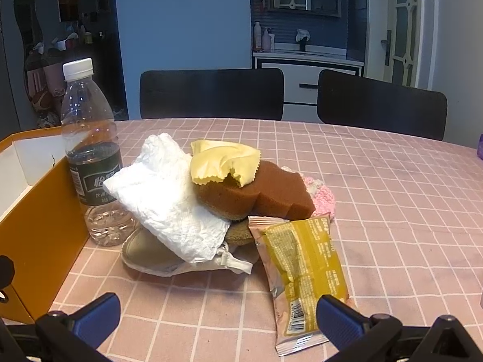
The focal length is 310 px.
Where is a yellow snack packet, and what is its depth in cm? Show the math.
Pixel: (297, 253)
Edge pixels: (269, 285), (341, 269)
Size in pixels = sqrt((341 - 269)^2 + (285 - 269)^2) = 74 px
Actual size ≈ 7.2 cm
Depth = focal length * actual size / size in pixels = 310 * 7.2 / 74 = 30.2 cm
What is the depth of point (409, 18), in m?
1.20
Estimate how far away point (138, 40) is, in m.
1.86
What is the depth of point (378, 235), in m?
0.38
